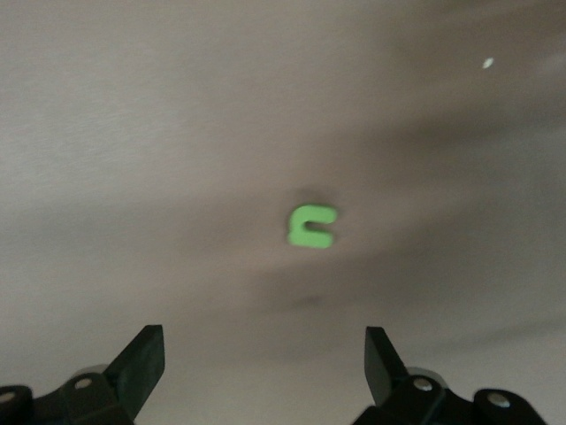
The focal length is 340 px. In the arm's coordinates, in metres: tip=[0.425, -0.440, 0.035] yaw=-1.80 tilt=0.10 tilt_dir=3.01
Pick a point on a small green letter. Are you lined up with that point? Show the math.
Small green letter: pixel (303, 236)
Spot straight below the gripper: (267, 305)
Error right in the picture ~ 0.021 m
Error up in the picture ~ 0.045 m
Picture right, in the arm's axes = (cos(yaw), sin(yaw)) = (cos(-1.80), sin(-1.80)) = (-0.227, -0.974)
Picture up, in the arm's axes = (-sin(yaw), cos(yaw)) = (0.974, -0.227)
Move = error right * picture right + error up * picture up = 0.021 * (-0.227, -0.974) + 0.045 * (0.974, -0.227) = (0.039, -0.031) m
Target = tip + move = (0.425, -0.440) + (0.039, -0.031) = (0.464, -0.471) m
Length of the move = sqrt(0.039**2 + (-0.031)**2) = 0.050 m
Lined up (within 0.02 m)? 0.050 >= 0.02, so no
